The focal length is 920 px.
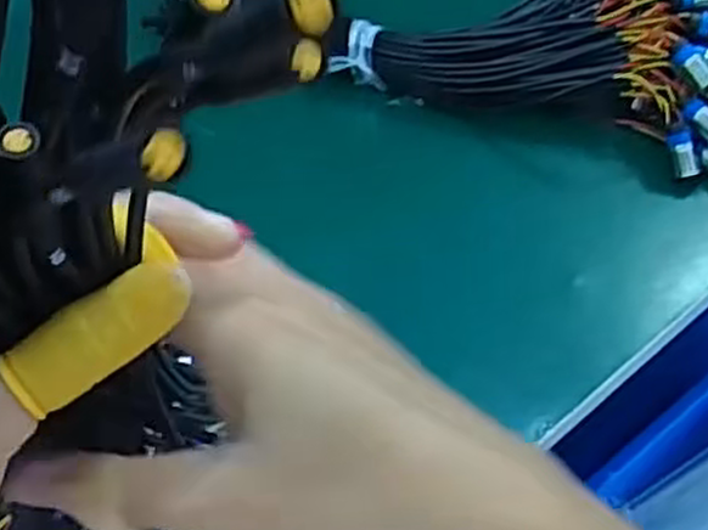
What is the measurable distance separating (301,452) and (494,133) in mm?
441

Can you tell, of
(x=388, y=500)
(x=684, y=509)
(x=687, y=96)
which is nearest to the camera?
(x=388, y=500)

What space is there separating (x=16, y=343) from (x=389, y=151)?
0.492m

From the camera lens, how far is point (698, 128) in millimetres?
604

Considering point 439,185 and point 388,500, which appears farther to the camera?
point 439,185

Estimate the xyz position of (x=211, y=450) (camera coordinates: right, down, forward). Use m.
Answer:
(-0.040, 0.052, 0.261)

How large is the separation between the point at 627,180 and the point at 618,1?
0.445 ft

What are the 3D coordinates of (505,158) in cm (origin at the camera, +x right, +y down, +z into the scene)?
(10.7, -7.5, 65.3)

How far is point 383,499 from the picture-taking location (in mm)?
257

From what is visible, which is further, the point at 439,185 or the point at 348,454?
the point at 439,185

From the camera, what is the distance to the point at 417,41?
66.6 centimetres

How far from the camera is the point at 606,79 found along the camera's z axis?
2.069 feet

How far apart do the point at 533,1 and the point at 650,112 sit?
0.125 m

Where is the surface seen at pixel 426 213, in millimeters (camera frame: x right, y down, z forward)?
(53, -38, 677)

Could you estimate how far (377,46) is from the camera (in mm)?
670

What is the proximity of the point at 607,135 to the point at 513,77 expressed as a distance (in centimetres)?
7.7

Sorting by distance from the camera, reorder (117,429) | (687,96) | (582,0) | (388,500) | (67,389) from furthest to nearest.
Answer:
(582,0) → (687,96) → (117,429) → (388,500) → (67,389)

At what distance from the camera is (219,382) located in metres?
0.265

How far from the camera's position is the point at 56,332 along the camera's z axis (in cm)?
22.4

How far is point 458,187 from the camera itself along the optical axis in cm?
66.9

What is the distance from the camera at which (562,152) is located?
638mm

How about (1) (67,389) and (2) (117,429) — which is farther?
(2) (117,429)

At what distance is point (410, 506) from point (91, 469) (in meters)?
0.090
